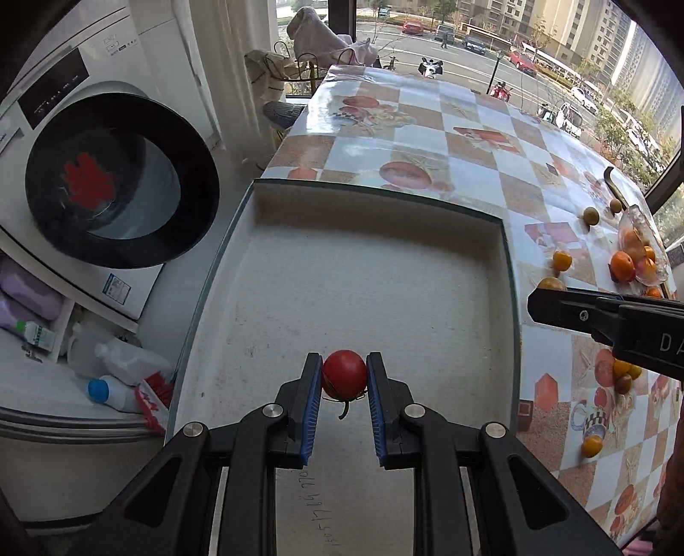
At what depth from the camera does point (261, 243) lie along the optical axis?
0.208 meters

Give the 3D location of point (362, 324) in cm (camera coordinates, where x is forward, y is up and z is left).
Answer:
(18.0, -2.2, -1.2)

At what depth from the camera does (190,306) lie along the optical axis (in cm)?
77.0

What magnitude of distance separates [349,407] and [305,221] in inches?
5.91

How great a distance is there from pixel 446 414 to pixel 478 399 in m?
0.027

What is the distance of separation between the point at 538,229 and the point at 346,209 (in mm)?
209

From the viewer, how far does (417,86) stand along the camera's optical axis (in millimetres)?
332

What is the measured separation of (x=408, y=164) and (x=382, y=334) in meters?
0.186

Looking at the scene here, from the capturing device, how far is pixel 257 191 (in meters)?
0.197

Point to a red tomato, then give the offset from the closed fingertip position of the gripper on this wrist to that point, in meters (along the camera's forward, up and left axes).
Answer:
(344, 377), offset (-0.023, -0.001, 0.000)

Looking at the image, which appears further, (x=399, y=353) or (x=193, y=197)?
(x=193, y=197)

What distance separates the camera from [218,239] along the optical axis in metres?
0.880

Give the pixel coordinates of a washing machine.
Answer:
(111, 180)

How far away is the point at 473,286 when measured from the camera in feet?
0.638

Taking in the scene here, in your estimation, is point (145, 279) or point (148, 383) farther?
point (145, 279)

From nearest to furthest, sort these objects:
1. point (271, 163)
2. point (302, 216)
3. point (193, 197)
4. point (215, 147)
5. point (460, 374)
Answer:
1. point (460, 374)
2. point (302, 216)
3. point (271, 163)
4. point (193, 197)
5. point (215, 147)

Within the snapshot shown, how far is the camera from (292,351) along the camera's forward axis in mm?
172

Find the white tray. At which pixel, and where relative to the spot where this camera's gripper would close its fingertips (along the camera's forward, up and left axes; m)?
(364, 291), offset (0.060, 0.036, -0.014)

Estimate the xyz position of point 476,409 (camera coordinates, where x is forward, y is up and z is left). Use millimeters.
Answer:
(157, -82, -93)

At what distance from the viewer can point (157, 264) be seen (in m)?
0.586
